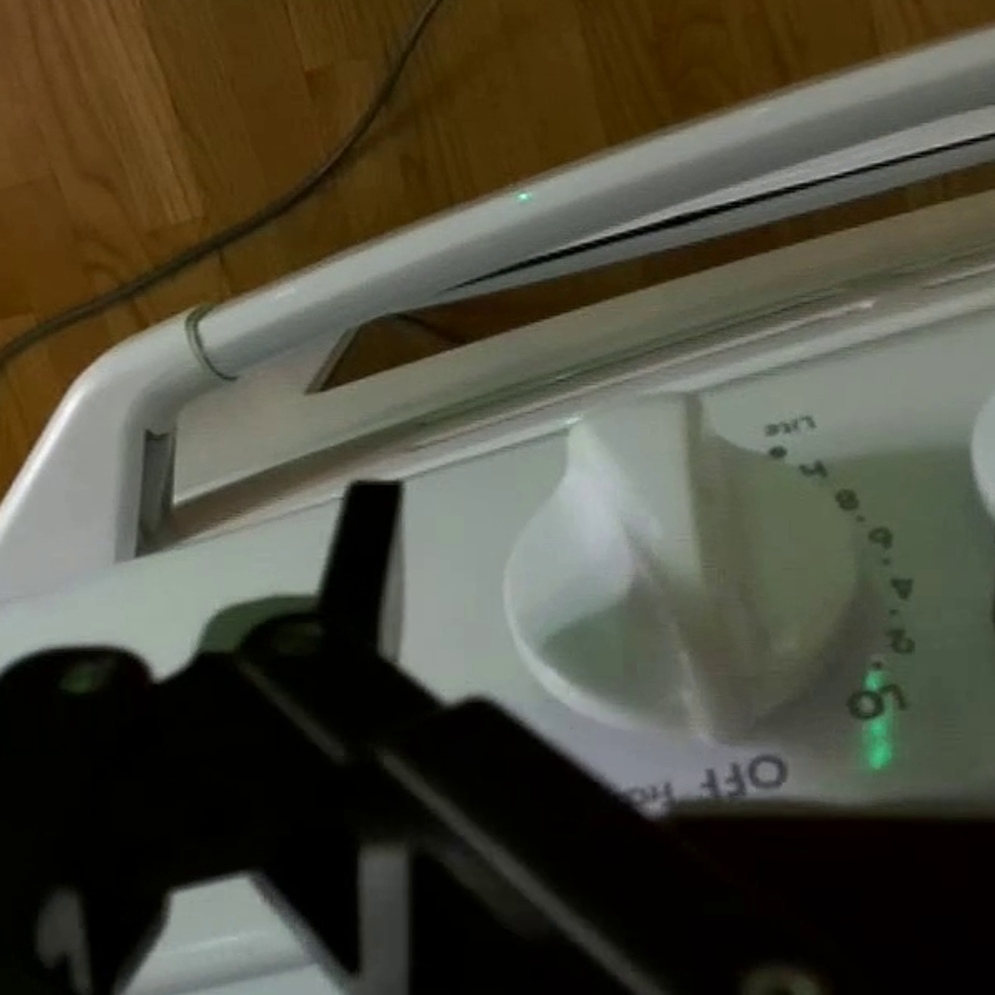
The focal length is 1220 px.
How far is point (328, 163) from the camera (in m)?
1.037
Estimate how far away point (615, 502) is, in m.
0.167
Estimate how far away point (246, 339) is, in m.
0.267
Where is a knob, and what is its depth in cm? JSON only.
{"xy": [681, 565], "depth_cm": 15.6}
